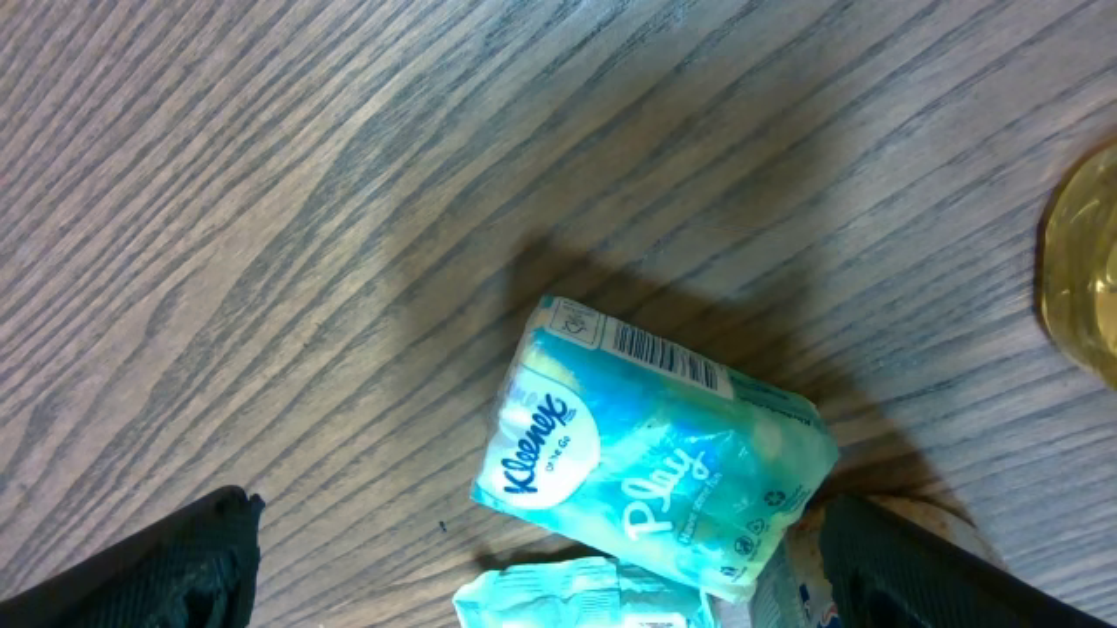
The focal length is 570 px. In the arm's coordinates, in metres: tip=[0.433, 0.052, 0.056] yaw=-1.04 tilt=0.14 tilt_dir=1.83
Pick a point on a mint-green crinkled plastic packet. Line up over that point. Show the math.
Mint-green crinkled plastic packet: pixel (657, 456)
Where the gripper would land: (574, 410)
Error right in the image: about 0.019 m
Error up in the image: about -0.010 m
Image right, in the arm's axes = (cos(yaw), sin(yaw)) = (cos(-1.04), sin(-1.04)) = (0.506, -0.862)
Image up, in the arm's axes = (-sin(yaw), cos(yaw)) = (0.862, 0.506)
Move = error right * image right + error up * image up = 0.019 * (0.506, -0.862) + (-0.010) * (0.862, 0.506) = (0.001, -0.021) m
New position = tip + move = (0.433, 0.052) + (0.001, -0.021) = (0.434, 0.031) m
Length of the move = sqrt(0.001^2 + (-0.021)^2) = 0.021 m
Lined up before moving (within 0.02 m)? 0.021 >= 0.02, so no
